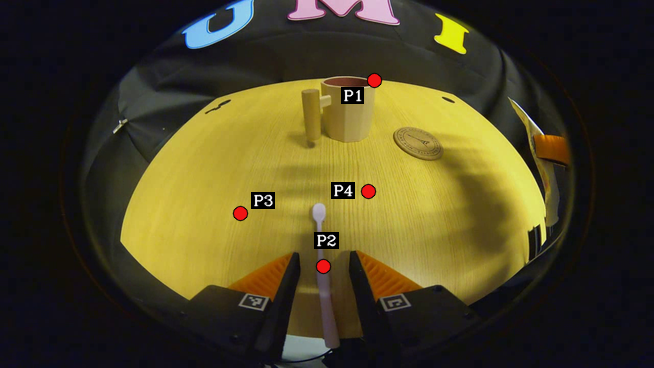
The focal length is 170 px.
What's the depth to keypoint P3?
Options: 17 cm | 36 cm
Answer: 17 cm
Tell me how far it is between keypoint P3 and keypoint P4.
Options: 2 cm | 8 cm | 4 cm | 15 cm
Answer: 15 cm
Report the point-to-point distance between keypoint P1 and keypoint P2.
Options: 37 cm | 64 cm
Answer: 64 cm
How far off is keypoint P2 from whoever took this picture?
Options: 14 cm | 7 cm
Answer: 14 cm
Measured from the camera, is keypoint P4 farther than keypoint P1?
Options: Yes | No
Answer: No
